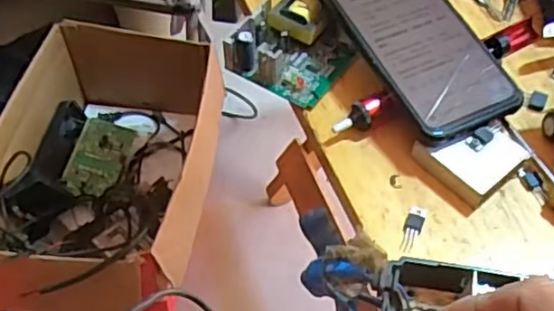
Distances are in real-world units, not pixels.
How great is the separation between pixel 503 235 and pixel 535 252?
2.0 centimetres

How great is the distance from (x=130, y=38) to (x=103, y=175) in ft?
0.743

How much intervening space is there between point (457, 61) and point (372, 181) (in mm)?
97

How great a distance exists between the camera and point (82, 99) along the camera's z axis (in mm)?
1076

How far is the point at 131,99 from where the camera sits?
3.621 ft

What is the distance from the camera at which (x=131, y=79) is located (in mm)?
1079

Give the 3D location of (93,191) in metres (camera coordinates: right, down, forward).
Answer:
(-0.282, 0.056, 0.986)

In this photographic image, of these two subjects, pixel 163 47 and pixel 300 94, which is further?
pixel 163 47

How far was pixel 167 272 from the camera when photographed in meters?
0.785

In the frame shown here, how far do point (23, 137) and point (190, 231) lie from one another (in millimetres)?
280

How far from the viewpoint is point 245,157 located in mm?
1089

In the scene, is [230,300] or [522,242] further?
[230,300]

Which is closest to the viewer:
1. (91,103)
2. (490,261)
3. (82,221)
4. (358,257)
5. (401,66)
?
(358,257)

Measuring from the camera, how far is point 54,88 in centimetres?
99.6

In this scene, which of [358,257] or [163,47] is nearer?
[358,257]

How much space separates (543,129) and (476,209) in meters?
0.077

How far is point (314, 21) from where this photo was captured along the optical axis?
44.0 cm

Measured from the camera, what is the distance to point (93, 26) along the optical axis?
3.328 feet

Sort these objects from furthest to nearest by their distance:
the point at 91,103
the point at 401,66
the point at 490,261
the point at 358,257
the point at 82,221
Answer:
1. the point at 91,103
2. the point at 82,221
3. the point at 401,66
4. the point at 490,261
5. the point at 358,257

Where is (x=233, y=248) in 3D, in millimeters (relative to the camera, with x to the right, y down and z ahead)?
(-69, 148, 1002)

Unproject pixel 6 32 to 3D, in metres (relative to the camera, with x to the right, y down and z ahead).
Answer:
(-0.486, -0.220, 1.180)

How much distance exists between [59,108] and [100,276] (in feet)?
1.148

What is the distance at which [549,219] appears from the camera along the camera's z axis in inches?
14.60
